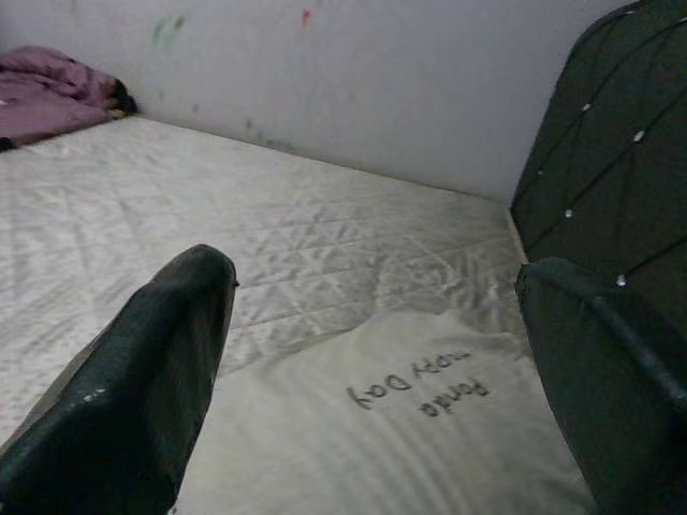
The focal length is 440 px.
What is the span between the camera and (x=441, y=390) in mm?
396

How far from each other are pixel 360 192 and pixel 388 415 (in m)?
0.846

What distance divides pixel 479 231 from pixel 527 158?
0.951 feet

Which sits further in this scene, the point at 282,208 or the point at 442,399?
the point at 282,208

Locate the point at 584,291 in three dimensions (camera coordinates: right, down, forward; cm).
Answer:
(4.3, 0.7, 7.8)

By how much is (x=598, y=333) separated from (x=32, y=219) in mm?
958

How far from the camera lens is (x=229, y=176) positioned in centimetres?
111.1

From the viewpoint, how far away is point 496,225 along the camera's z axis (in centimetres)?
110.3

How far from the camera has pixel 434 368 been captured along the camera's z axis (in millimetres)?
421

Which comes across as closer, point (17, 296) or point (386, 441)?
point (386, 441)

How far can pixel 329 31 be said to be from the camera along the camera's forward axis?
3.877 ft

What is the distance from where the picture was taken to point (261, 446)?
32.6 cm

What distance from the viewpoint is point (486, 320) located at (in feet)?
2.527

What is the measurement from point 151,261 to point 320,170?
61.9 cm

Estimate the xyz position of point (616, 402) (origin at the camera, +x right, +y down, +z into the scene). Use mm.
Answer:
(42, 23, 68)

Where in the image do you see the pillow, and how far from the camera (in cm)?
[408, 430], 35.0 cm

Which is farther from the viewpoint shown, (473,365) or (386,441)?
(473,365)

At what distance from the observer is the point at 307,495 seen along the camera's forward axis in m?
0.296
